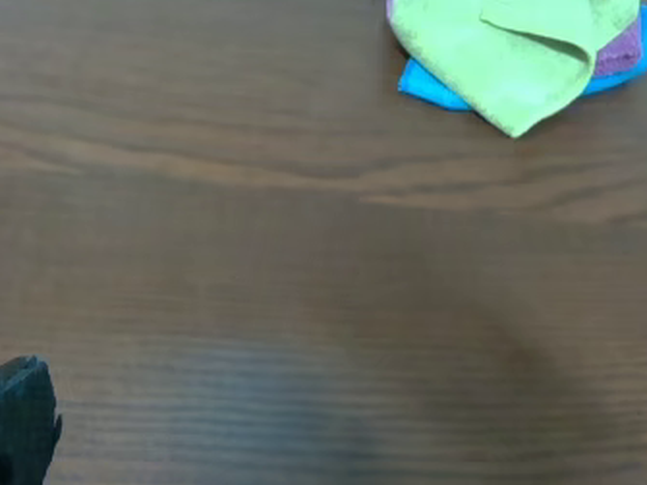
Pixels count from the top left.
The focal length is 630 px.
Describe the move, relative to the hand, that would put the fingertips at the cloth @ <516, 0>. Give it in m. Should be 0.10 m right, 0.01 m up and 0.35 m forward.
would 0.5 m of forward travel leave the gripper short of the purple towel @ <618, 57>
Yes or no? no
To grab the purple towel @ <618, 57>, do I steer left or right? I'd say right.
